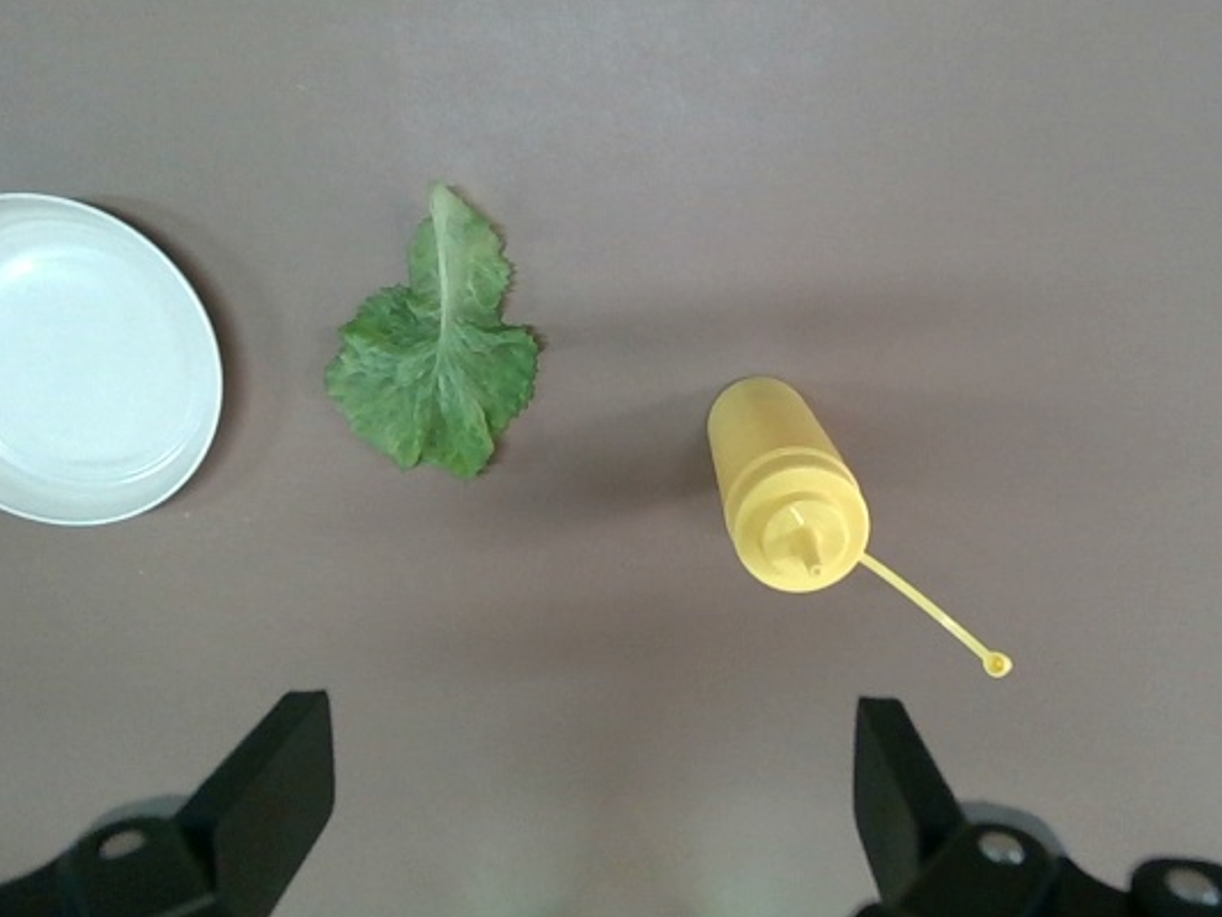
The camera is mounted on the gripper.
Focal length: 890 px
What's the actual width across the lettuce leaf at pixel column 435, row 357? 113 millimetres
Camera-to-yellow mustard bottle at pixel column 786, row 483 range? 393 millimetres
Kindly provide the distance between the cream plate at pixel column 60, row 357 and the lettuce leaf at pixel column 435, row 357. 232 millimetres
Need depth of the cream plate at pixel column 60, row 357 from the camera. 536 millimetres
Checking: how far is the lettuce leaf at pixel column 435, row 357 from my camera right now? 527 millimetres
